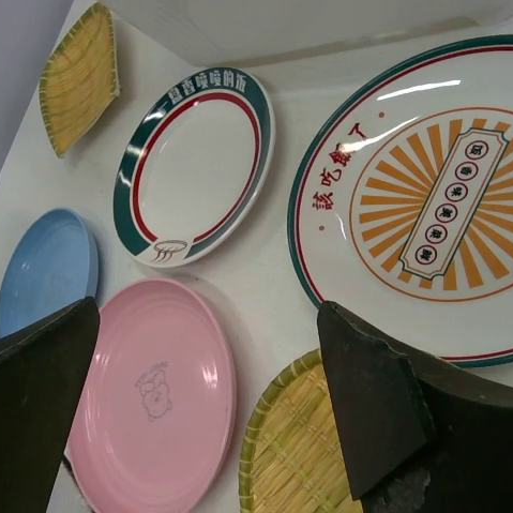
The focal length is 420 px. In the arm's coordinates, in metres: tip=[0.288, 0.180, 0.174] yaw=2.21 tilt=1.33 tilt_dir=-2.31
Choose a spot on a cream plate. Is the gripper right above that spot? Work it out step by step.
Cream plate: pixel (195, 164)
Spot straight below the gripper: (362, 361)
Gap right in the picture: about -0.141 m
Gap up in the picture: about 0.199 m
Picture right, in the arm's axes = (cos(yaw), sin(yaw)) = (cos(2.21), sin(2.21)) = (-0.597, 0.803)
Picture up, in the arm's axes = (-sin(yaw), cos(yaw)) = (-0.803, -0.597)
Move = gap right * picture right + gap up * picture up = -0.141 * (-0.597, 0.803) + 0.199 * (-0.803, -0.597) = (-0.076, -0.232) m
Target = tip + move = (0.288, 0.180) + (-0.076, -0.232) = (0.212, -0.052) m
Length of the move = sqrt((-0.076)^2 + (-0.232)^2) = 0.244 m
Lined up (within 0.02 m)? 0.244 >= 0.02, so no
